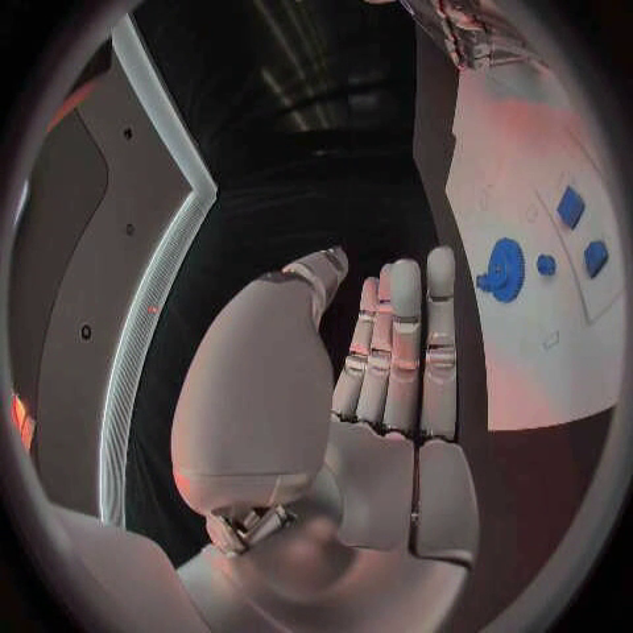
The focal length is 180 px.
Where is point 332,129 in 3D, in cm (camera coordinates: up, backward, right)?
(92.5, -88.1, 8.5)

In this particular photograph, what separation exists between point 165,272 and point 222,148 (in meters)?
0.94

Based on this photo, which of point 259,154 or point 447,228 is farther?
point 259,154

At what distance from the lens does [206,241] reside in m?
1.19

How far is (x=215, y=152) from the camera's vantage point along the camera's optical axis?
1.17 meters

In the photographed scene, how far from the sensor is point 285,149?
3.453 ft

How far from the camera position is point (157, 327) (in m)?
1.04

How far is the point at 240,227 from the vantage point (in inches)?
44.26

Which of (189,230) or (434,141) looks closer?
(434,141)

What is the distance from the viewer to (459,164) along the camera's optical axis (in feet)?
0.73

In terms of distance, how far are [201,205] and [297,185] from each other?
2.992 feet

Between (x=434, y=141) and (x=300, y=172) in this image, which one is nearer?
(x=434, y=141)

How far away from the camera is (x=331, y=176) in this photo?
1011mm

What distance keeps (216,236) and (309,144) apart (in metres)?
0.85

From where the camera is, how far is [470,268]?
248mm

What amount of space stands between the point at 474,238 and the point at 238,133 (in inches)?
61.33

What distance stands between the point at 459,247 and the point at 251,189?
1.45 metres

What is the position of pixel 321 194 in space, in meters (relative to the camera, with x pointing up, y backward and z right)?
(0.598, -1.003, 0.012)

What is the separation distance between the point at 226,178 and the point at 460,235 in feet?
5.99

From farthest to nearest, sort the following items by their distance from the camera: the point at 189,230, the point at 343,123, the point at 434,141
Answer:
the point at 189,230 > the point at 343,123 > the point at 434,141

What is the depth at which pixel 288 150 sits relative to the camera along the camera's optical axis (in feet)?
3.46

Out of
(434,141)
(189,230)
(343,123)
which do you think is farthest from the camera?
(189,230)

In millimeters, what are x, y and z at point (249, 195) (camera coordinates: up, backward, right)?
(751, -1214, -538)
